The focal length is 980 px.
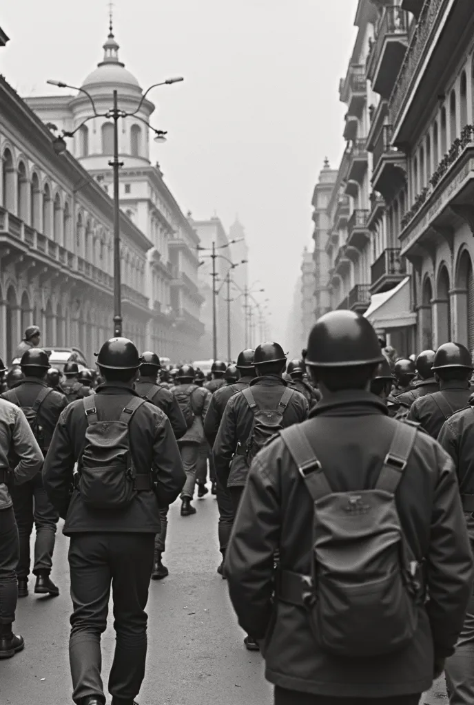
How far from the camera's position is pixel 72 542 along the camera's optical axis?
15.7ft

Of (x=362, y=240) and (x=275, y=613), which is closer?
(x=275, y=613)

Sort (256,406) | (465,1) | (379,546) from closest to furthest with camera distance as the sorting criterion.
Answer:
(379,546) < (256,406) < (465,1)

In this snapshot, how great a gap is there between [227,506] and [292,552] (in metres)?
5.36

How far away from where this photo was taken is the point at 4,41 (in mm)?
26672

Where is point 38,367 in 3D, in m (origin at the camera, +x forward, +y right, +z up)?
(7.95, -1.61, -0.13)

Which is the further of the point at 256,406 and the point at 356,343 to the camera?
the point at 256,406

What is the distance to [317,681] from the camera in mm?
2729

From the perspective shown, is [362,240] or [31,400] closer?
[31,400]

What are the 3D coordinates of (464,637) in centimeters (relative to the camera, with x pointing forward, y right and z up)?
(445, 103, -129)

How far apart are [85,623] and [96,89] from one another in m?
61.7

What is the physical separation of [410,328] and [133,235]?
3448 cm

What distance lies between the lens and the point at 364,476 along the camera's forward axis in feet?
9.14

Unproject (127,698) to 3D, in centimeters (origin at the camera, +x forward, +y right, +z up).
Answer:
(466, -52, -165)

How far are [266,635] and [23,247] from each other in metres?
29.3

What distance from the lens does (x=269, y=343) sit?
7.16 m

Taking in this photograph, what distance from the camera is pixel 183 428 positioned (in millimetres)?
7582

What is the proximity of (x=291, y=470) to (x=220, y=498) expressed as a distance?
5.52 m

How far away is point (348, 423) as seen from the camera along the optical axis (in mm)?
2859

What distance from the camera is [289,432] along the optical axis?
2908 mm

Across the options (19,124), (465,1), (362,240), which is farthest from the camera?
(362,240)

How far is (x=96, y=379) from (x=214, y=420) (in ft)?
33.0

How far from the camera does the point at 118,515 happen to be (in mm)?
4699
